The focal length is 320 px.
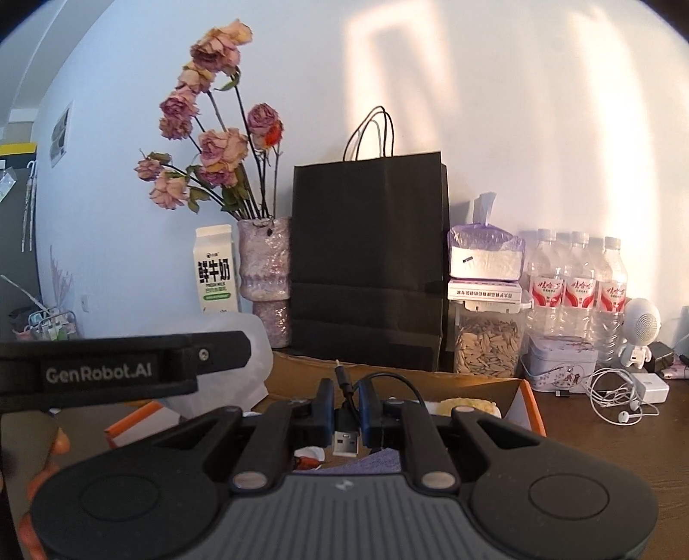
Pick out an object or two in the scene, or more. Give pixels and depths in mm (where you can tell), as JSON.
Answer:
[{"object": "black USB cable", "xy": [347, 427]}, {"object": "small tin", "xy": [560, 362], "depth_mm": 369}, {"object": "orange-edged cardboard box", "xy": [528, 409], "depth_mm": 243}, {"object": "dark wooden table", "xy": [602, 440], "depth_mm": 257}, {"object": "container", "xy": [259, 359]}]

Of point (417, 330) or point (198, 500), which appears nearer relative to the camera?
point (198, 500)

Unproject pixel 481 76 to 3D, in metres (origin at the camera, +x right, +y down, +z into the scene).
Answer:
(0.242, -0.418, 0.419)

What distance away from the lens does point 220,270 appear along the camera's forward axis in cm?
53.6

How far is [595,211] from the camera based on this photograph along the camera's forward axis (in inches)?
15.93

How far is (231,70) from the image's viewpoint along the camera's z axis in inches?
12.87

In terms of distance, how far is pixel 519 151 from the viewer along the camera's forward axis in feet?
1.432

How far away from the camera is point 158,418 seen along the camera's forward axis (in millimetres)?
250

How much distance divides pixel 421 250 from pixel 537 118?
33.5cm

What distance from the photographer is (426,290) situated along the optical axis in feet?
1.465

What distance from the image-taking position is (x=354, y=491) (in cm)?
5.3

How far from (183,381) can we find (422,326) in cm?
40.0

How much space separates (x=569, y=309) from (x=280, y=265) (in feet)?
1.624

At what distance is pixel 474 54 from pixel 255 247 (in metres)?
0.547

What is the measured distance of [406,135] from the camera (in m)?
0.503

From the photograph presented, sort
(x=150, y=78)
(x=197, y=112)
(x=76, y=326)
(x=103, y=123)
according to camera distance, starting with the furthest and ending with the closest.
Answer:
(x=76, y=326)
(x=103, y=123)
(x=150, y=78)
(x=197, y=112)

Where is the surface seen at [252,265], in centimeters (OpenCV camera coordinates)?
(-16.4, -8.1, 54.6)

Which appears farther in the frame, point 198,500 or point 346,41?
point 346,41
